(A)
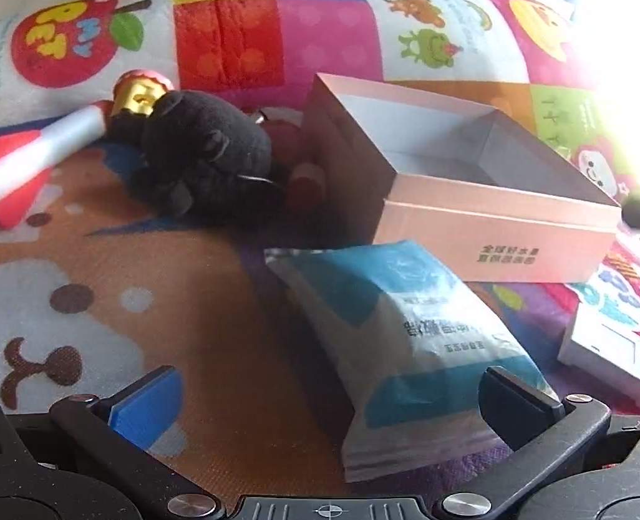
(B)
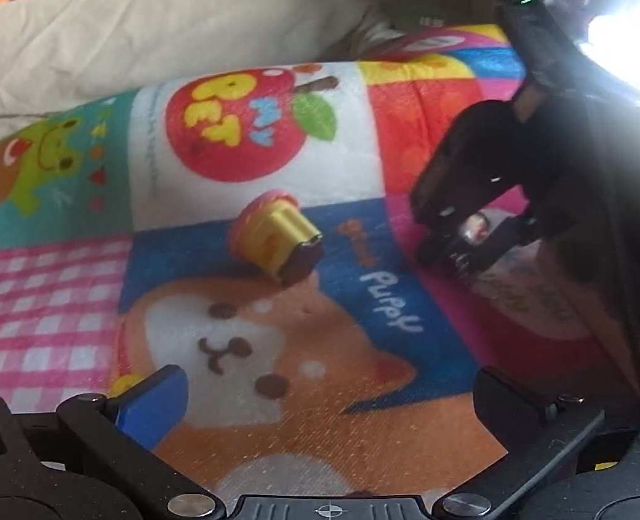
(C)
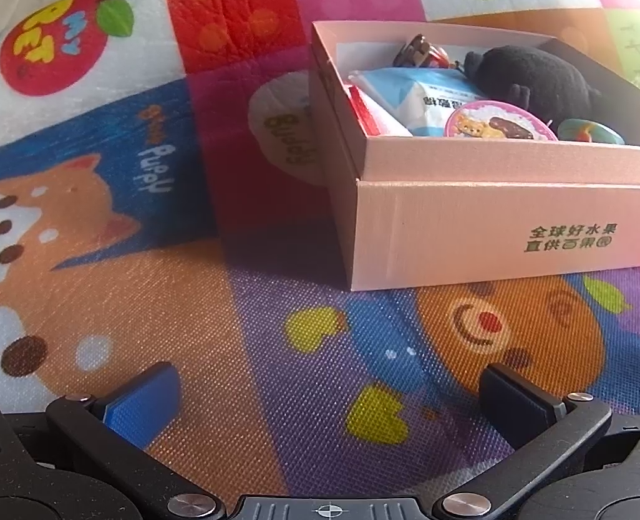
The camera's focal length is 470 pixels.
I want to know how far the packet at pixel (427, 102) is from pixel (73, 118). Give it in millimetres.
277
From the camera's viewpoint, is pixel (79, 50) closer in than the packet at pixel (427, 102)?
No.
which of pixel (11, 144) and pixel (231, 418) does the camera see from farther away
pixel (11, 144)
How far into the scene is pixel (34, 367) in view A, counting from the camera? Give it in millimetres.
164
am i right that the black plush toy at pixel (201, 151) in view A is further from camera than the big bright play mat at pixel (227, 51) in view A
No.
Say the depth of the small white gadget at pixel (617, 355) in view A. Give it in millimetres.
220
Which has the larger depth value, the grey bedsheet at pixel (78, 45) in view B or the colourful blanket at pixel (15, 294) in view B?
grey bedsheet
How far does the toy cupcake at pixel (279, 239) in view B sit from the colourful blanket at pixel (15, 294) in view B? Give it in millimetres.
187
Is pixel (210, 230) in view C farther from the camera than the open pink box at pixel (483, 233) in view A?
No.
